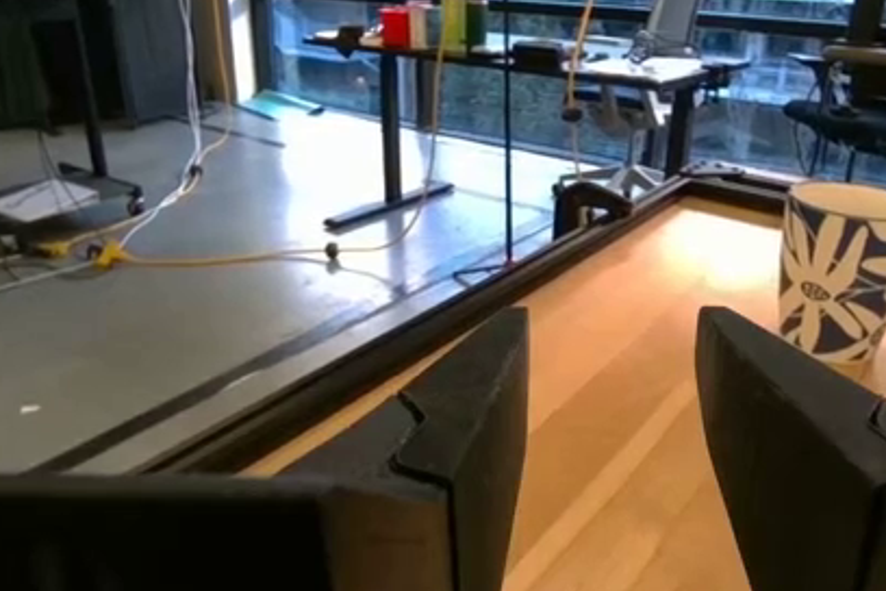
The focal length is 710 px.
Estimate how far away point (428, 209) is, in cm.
316.8
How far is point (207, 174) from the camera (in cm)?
348.6
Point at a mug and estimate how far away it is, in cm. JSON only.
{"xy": [858, 229], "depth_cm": 43.7}
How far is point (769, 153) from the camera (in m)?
3.29
